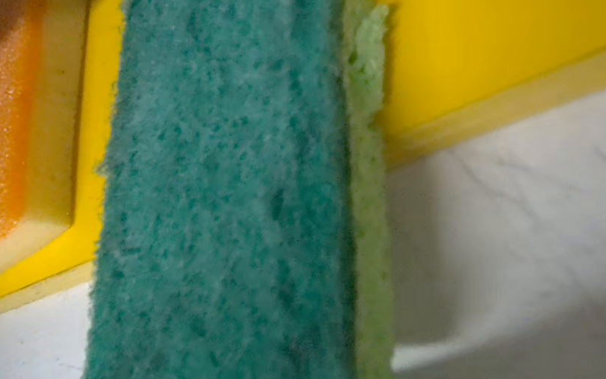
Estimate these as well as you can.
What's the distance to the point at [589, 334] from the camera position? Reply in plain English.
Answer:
The point at [589, 334] lies at roughly 0.077 m from the camera.
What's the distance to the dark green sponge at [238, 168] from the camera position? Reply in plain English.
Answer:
The dark green sponge at [238, 168] lies at roughly 0.096 m from the camera.
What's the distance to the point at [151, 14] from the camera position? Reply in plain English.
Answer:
The point at [151, 14] lies at roughly 0.131 m from the camera.
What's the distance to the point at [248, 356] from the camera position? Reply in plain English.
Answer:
The point at [248, 356] lies at roughly 0.084 m from the camera.
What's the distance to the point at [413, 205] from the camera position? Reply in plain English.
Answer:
The point at [413, 205] lies at roughly 0.104 m from the camera.
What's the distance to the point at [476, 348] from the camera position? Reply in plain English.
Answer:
The point at [476, 348] lies at roughly 0.089 m from the camera.
